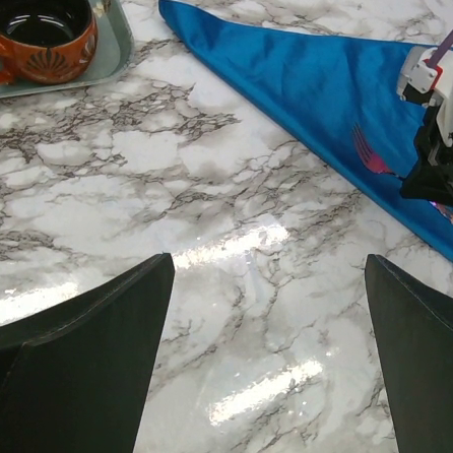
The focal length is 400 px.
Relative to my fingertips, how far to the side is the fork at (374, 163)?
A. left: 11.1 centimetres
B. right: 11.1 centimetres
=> B
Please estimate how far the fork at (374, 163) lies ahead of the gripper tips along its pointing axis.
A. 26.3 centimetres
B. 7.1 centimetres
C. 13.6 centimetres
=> A
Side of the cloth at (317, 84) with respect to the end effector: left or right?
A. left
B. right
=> B
